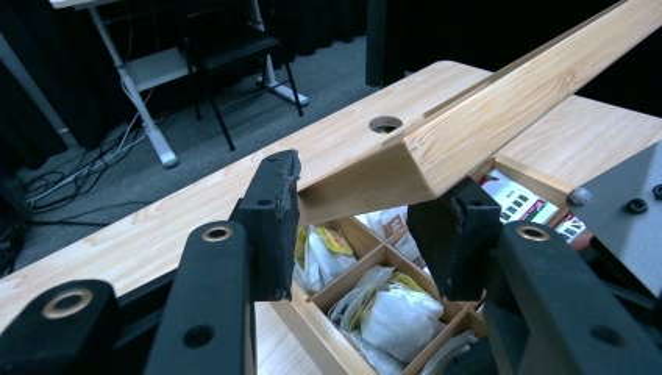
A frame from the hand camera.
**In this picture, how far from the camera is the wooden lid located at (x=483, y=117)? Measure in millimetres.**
80 millimetres

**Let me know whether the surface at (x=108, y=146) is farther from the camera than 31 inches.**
Yes

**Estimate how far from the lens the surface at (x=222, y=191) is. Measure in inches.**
16.7 inches

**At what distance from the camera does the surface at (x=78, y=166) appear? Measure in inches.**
67.5 inches

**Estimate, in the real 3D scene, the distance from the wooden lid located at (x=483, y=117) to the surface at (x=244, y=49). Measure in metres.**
1.651 metres

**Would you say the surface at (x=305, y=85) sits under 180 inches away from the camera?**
Yes

